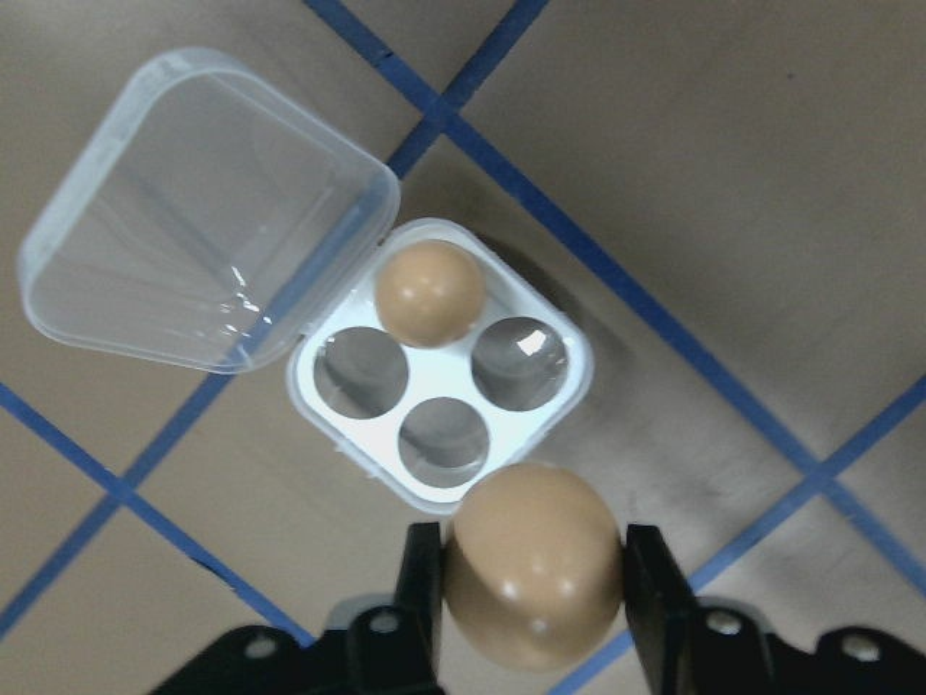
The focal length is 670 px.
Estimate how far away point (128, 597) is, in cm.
34.7
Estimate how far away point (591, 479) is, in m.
0.317
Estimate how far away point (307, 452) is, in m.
0.321
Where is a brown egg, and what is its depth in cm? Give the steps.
Pixel: (534, 562)
Endpoints: (447, 567), (621, 567)
Apparent size = 621 − 447 = 174 px
Real size ≈ 3.7 cm
Depth = focal length × real size ÷ apparent size = 670 × 3.7 ÷ 174 = 14.2 cm
